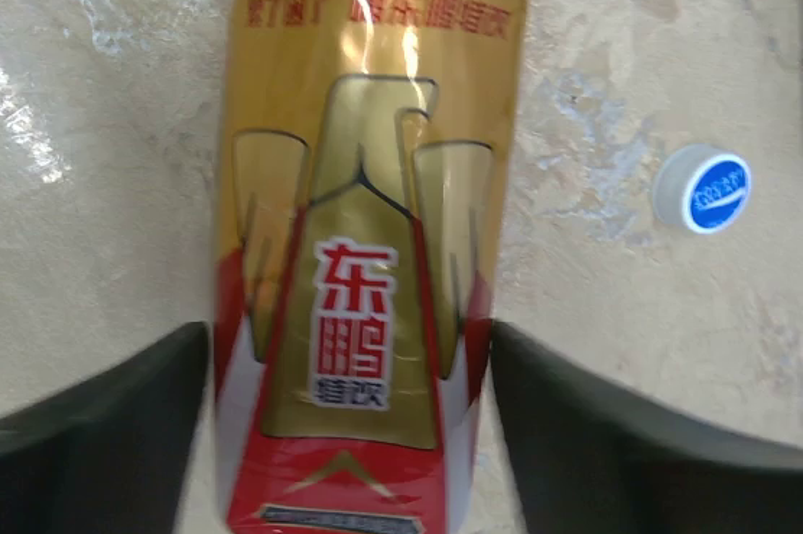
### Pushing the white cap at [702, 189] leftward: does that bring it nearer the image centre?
yes

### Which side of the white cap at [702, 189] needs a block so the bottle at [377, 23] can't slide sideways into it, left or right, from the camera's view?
left

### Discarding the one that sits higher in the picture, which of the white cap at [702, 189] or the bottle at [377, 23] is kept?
the white cap

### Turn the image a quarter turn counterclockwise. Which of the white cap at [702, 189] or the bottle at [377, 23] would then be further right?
the white cap

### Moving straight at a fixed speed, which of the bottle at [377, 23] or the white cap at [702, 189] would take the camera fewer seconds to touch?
the bottle

